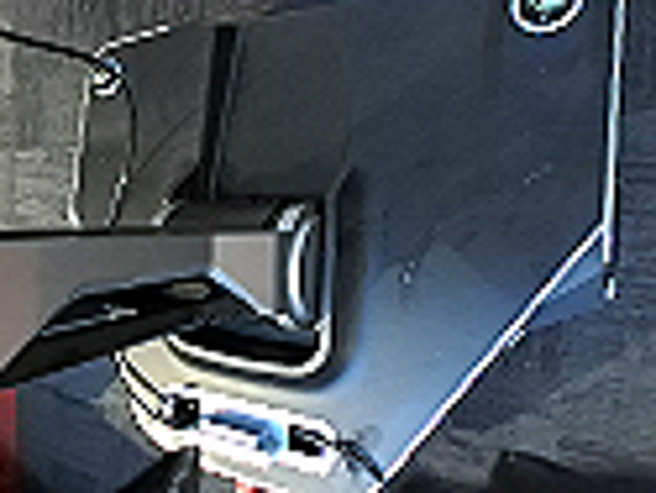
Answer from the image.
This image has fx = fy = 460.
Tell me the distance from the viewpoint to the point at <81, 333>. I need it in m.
Looks like 0.252 m.
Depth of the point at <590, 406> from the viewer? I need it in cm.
It's roughly 67.2 cm from the lens.
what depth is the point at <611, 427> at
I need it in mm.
It's about 664 mm away.
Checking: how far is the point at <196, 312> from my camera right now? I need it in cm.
33.7 cm, roughly.
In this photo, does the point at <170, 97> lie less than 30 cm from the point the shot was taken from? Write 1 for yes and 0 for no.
0
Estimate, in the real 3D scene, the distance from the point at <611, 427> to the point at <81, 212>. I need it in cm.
Looks like 79.6 cm.
